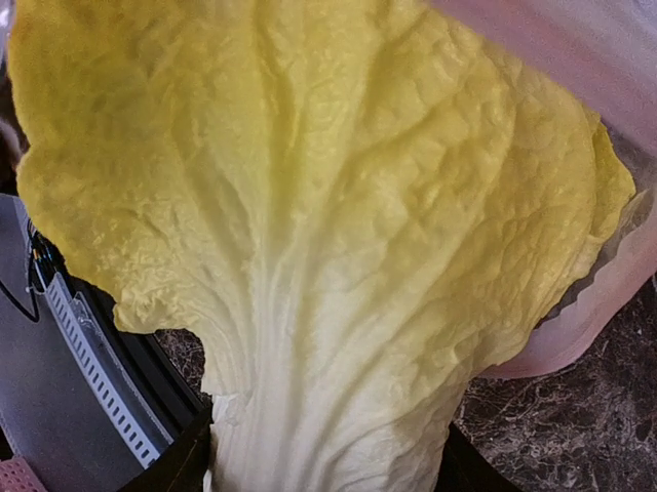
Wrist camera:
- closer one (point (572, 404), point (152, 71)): point (152, 71)
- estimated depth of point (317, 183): 5 centimetres
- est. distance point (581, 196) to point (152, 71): 9 centimetres
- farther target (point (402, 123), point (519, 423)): point (519, 423)
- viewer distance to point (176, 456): 7 centimetres
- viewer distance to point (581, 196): 6 centimetres
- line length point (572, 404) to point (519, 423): 4 centimetres
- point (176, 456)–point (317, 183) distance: 7 centimetres
